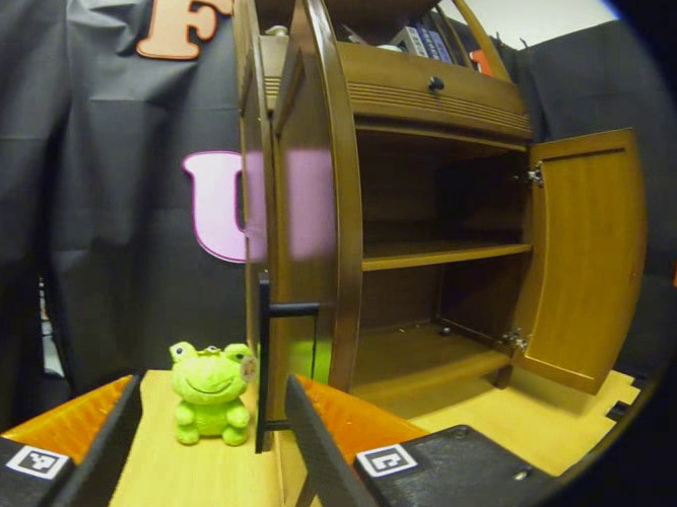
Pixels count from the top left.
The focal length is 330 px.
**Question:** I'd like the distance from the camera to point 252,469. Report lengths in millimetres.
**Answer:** 428 mm

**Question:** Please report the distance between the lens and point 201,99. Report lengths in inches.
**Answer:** 25.4 in

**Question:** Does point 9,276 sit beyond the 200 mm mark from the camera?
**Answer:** Yes

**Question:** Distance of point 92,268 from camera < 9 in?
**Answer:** No

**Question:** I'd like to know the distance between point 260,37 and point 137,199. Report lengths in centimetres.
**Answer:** 45.0 cm

